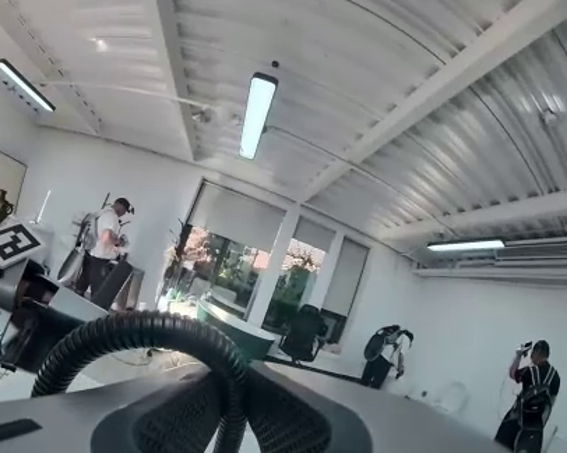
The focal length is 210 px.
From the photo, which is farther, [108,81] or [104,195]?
[104,195]

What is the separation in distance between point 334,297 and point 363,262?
0.917 meters

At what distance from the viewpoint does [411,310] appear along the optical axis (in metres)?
4.021

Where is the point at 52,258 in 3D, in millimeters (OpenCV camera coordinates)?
(-3757, 386, 2164)

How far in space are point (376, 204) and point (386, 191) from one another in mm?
412

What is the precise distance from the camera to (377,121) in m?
1.846

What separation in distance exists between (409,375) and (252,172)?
15.365 ft

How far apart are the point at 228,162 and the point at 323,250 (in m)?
2.257

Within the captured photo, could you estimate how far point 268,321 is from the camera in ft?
11.385

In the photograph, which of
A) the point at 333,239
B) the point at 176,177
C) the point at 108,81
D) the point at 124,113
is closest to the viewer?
the point at 108,81

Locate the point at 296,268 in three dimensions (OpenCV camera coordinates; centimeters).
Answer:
(24.7, 73.5, 372.2)

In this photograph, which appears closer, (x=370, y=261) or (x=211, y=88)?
(x=211, y=88)

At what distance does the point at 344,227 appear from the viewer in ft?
13.169

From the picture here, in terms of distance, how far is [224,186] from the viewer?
3.518m

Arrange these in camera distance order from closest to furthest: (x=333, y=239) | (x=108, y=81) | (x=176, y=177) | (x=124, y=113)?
(x=108, y=81) → (x=124, y=113) → (x=176, y=177) → (x=333, y=239)

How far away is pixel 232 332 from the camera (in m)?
2.467

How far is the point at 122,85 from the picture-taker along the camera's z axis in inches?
75.73

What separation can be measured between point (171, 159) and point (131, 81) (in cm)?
153.5

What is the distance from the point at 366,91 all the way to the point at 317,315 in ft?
10.293

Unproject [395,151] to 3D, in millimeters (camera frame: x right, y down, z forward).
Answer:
(1162, -782, 2116)

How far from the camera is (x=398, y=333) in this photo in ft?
10.063

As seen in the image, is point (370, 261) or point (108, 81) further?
point (370, 261)

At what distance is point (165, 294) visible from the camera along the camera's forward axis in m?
2.990
